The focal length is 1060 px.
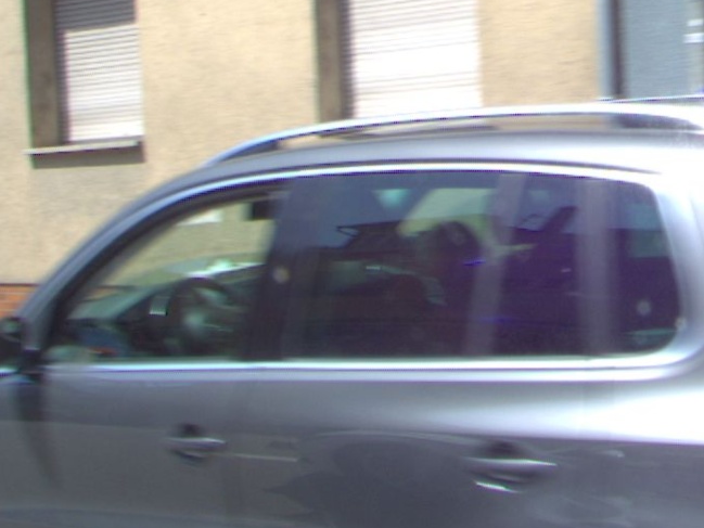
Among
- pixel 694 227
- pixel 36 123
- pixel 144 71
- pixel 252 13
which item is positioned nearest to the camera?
pixel 694 227

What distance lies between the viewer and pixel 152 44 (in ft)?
23.2

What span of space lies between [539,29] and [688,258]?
3478 millimetres

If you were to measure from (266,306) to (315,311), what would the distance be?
0.38 ft

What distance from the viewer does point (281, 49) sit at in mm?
6421

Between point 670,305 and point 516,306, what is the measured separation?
35cm

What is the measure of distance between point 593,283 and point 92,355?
1597 mm

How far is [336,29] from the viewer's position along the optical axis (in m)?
6.33

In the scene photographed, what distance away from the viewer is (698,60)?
14.8ft

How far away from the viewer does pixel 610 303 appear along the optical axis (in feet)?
6.84

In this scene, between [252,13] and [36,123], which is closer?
[252,13]

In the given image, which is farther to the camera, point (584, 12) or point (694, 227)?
point (584, 12)

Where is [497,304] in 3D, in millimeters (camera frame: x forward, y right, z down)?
(2297, 314, 84)

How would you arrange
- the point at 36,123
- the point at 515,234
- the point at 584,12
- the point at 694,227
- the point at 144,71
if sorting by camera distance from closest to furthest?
the point at 694,227 → the point at 515,234 → the point at 584,12 → the point at 144,71 → the point at 36,123

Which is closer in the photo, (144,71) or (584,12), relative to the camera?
(584,12)

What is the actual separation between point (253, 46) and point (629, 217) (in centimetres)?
464

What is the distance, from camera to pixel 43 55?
7910 millimetres

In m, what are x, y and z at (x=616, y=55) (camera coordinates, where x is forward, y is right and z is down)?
(4.98, 1.27, -0.97)

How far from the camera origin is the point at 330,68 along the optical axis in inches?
248

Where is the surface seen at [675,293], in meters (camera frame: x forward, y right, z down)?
(2.03, 0.63, 0.06)

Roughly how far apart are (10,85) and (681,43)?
4.95 m

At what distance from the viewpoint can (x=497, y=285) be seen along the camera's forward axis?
7.47ft

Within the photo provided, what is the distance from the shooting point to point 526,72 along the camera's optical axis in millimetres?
5366
